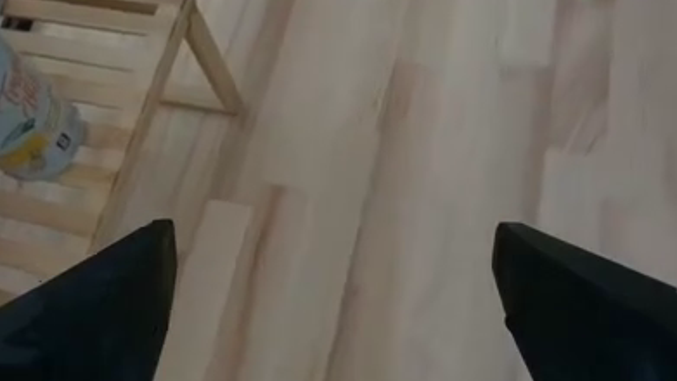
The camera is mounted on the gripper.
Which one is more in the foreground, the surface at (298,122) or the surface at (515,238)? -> surface at (515,238)
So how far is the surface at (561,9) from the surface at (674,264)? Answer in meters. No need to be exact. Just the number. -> 0.24
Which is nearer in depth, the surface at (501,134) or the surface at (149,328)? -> surface at (149,328)
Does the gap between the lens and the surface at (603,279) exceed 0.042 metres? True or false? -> true
